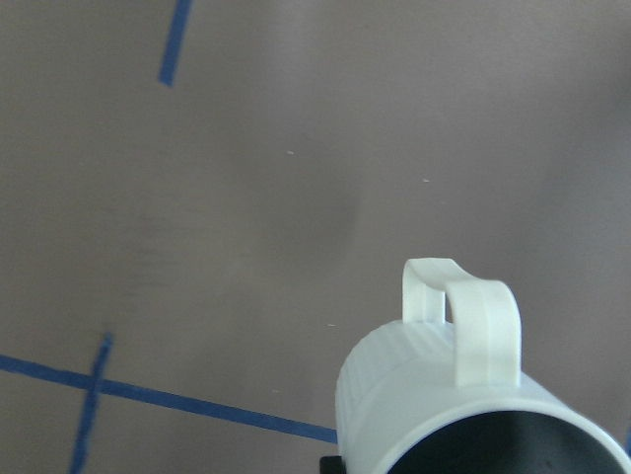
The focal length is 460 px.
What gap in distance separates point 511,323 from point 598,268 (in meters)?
0.25

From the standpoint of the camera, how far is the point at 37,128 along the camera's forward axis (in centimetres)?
29.6

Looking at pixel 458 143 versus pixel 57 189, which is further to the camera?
pixel 458 143

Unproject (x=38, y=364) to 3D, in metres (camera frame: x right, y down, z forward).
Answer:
(-0.185, 0.083, 0.305)

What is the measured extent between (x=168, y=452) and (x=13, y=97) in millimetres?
258

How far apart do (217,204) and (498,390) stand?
21.7 cm

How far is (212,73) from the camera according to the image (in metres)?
0.31

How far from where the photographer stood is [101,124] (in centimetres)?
30.1

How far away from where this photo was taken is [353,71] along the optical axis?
1.040ft

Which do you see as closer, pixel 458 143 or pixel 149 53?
pixel 149 53

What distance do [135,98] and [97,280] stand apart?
0.12 meters

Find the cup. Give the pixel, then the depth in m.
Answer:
(415, 395), 0.159 m

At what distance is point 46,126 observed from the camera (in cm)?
29.7

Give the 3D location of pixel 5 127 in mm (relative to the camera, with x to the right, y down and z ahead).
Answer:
(-200, -72, 294)

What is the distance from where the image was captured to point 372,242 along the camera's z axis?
327mm

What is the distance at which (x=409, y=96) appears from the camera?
0.32m

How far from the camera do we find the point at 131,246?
1.009 feet
